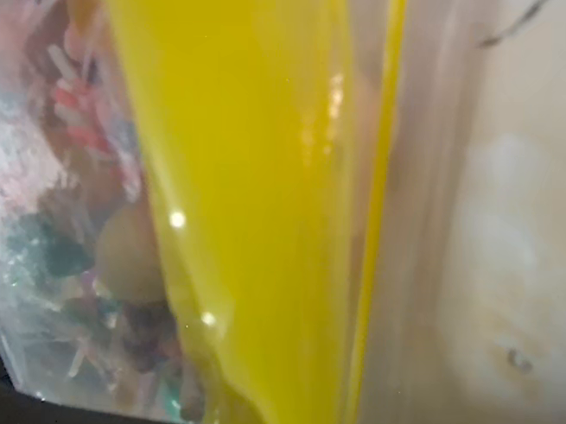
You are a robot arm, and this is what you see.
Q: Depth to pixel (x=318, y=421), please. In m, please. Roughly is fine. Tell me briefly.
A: The depth of pixel (x=318, y=421) is 0.09 metres.
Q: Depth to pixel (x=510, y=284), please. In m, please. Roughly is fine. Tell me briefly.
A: The depth of pixel (x=510, y=284) is 0.07 metres.
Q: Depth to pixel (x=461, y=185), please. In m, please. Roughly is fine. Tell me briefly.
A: The depth of pixel (x=461, y=185) is 0.07 metres.
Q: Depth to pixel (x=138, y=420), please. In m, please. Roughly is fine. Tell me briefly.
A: The depth of pixel (x=138, y=420) is 0.11 metres.
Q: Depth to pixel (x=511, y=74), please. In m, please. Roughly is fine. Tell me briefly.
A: The depth of pixel (x=511, y=74) is 0.06 metres.
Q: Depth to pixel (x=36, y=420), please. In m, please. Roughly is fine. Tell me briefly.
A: The depth of pixel (x=36, y=420) is 0.11 metres.
